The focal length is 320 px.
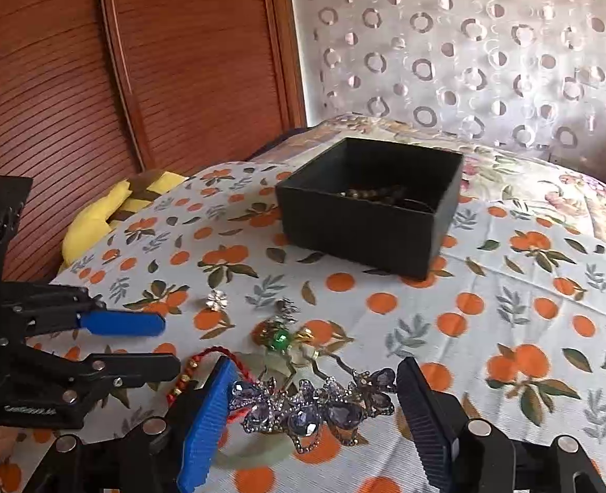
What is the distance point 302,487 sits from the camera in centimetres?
12.2

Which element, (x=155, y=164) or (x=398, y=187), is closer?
(x=398, y=187)

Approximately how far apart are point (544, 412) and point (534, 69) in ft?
6.657

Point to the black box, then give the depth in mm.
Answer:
(371, 203), 209 mm

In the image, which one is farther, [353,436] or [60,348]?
[60,348]

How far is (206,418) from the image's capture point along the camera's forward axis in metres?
0.079

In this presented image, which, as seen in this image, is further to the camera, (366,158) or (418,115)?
(418,115)

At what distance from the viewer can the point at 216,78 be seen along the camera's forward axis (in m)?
1.007

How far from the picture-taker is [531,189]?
850 mm

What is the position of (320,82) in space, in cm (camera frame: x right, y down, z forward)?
(11.7, -121.3, 215.2)

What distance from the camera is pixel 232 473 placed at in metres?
0.131

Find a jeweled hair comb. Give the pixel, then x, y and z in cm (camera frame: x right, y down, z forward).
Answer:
(313, 404), at (0.4, 5.7, 10.7)

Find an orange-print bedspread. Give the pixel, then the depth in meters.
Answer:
[553,328], 0.166 meters

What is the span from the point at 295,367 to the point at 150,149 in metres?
0.907

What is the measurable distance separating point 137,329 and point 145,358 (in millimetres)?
49

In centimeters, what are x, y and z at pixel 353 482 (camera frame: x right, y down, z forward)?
(2.3, 11.1, 12.1)

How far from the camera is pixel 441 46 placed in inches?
61.18

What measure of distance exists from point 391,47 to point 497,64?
682 mm

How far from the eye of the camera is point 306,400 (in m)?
0.108

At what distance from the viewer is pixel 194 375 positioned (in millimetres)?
185
